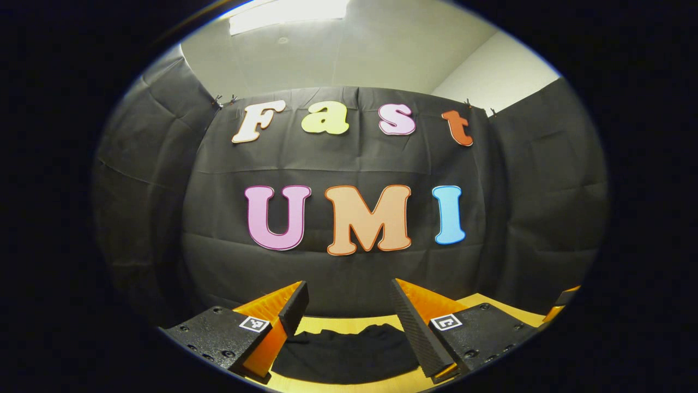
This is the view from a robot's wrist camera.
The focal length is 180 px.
depth of the point at [447, 88]
1) 133 millimeters 2) 1400 millimeters 3) 292 millimeters 4) 639 millimeters
2)

depth of the point at [421, 281]
1) 2028 millimeters 2) 591 millimeters 3) 1095 millimeters
2)

depth of the point at [217, 203]
1) 216 millimeters 2) 310 millimeters 3) 445 millimeters 4) 639 millimeters
4)

depth of the point at [465, 239]
1) 630 millimeters 2) 187 millimeters 3) 343 millimeters
1)

